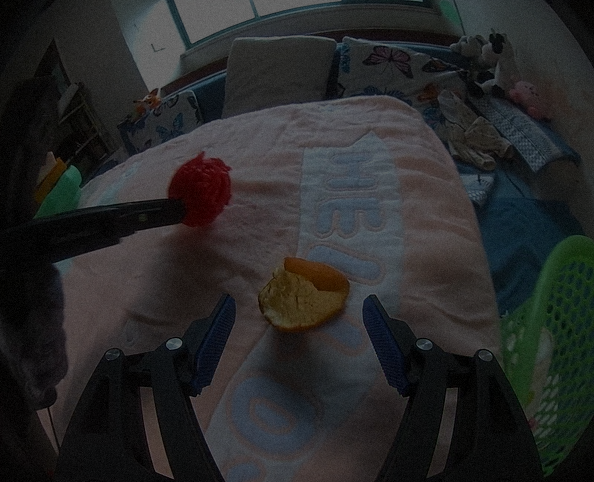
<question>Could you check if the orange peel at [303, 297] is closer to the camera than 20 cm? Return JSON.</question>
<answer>{"answer": true}</answer>
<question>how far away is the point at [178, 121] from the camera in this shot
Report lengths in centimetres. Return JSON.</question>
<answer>{"answer_cm": 101.3}</answer>
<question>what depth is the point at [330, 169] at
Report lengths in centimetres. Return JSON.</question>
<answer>{"answer_cm": 22.3}</answer>
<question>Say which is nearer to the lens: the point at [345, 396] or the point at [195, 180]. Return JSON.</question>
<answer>{"answer": "point at [345, 396]"}</answer>
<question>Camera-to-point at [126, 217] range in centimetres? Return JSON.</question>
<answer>{"answer_cm": 9.9}</answer>
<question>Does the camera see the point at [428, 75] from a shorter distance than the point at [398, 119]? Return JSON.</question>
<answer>{"answer": false}</answer>
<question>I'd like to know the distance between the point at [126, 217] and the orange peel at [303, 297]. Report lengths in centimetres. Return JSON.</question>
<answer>{"answer_cm": 11.2}</answer>
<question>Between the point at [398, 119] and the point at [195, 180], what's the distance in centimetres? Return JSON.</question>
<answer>{"answer_cm": 26.2}</answer>
